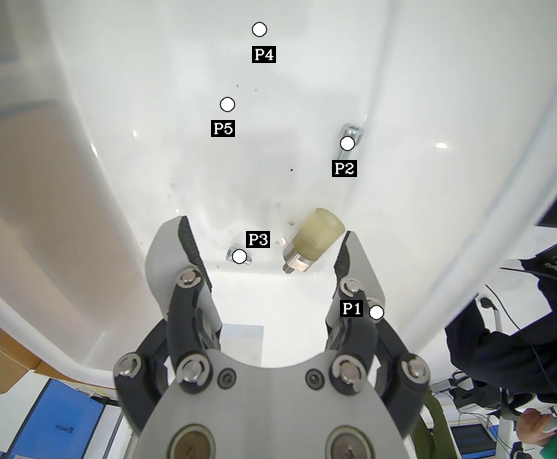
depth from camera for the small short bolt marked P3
About 183 mm
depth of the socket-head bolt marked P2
About 123 mm
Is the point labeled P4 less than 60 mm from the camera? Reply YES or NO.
NO
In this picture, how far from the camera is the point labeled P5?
About 116 mm
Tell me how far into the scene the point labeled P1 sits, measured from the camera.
About 85 mm
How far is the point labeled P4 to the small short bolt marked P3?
About 149 mm
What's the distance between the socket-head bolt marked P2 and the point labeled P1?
About 95 mm
